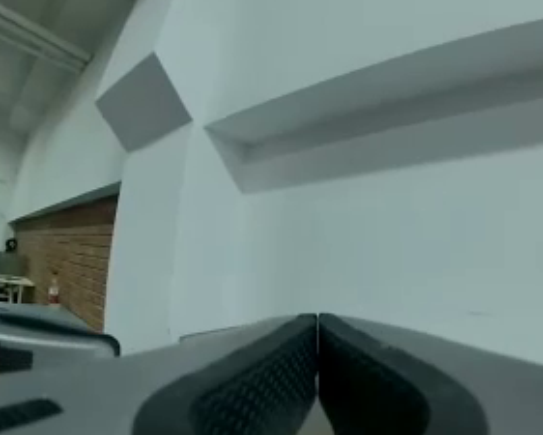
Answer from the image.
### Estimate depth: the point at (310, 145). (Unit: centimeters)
70.0

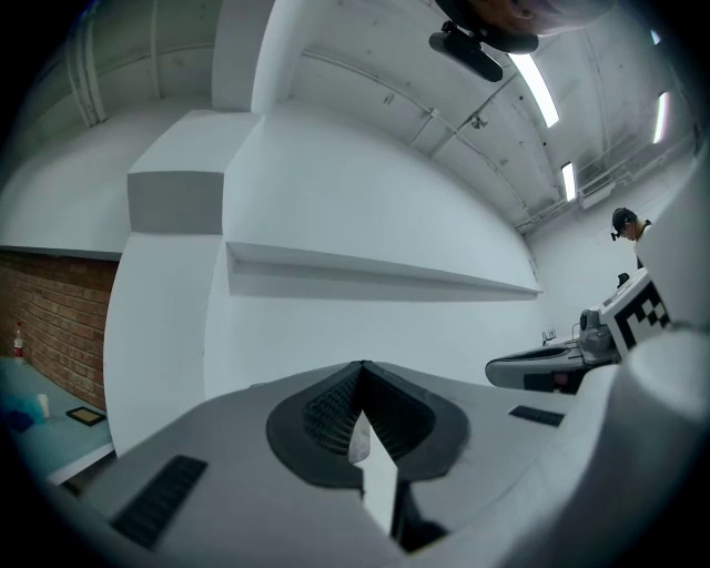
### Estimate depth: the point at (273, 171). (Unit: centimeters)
64.9

